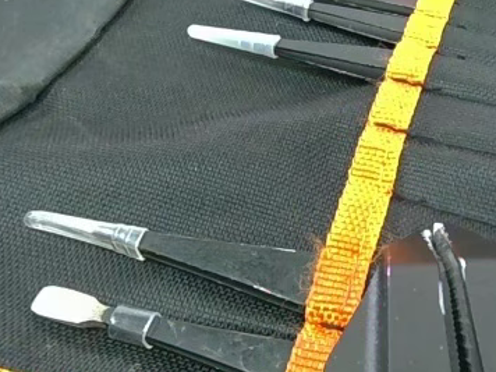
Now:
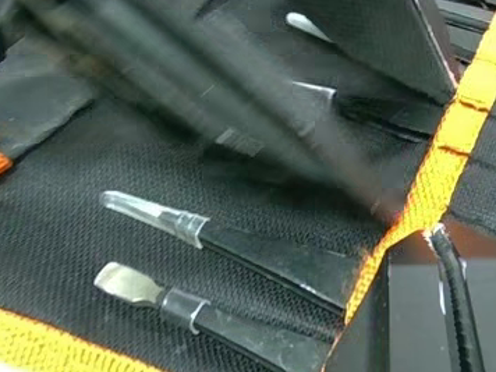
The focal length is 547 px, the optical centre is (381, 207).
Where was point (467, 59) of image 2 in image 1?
[394, 40]
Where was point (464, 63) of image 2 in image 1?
[391, 45]
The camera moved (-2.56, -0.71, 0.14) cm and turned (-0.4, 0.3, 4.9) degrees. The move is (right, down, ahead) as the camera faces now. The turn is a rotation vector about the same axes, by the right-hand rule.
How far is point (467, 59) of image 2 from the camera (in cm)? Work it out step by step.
In image 1: (394, 40)
Lens distortion: small
Corrected for the turn = (394, 40) rotated by (0.4, -0.3, -4.9) degrees = (377, 35)
Shift in x = 377 - 467 = -90 px
Pixels from centre = 377 - 381 = -4 px
Depth = (focal length * move right - pixels from centre * move ahead) / shift = (547 * (-2.56) - (-4) * 0.14) / (-90) = (-1400.32 - (-0.56)) / (-90) = -1399.76 / (-90) = 15.6 cm
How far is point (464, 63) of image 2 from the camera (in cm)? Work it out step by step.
In image 1: (391, 45)
Lens distortion: small
Corrected for the turn = (391, 45) rotated by (0.4, -0.3, -4.9) degrees = (374, 41)
Shift in x = 374 - 464 = -90 px
Pixels from centre = 374 - 381 = -7 px
Depth = (focal length * move right - pixels from centre * move ahead) / shift = (547 * (-2.56) - (-7) * 0.14) / (-90) = (-1400.32 - (-0.98)) / (-90) = -1399.34 / (-90) = 15.5 cm
